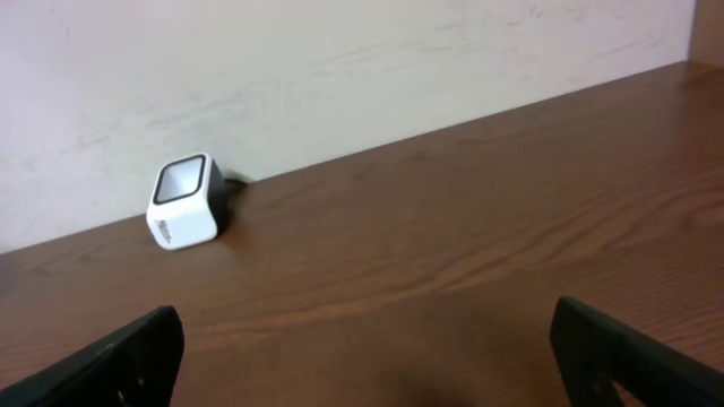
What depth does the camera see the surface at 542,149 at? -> 45.4 centimetres.
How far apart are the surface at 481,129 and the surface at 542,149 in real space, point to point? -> 11.5 centimetres.
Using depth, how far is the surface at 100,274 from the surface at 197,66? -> 31.9 centimetres.
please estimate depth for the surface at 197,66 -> 52.6 centimetres.
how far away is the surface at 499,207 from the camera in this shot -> 38.2 centimetres.
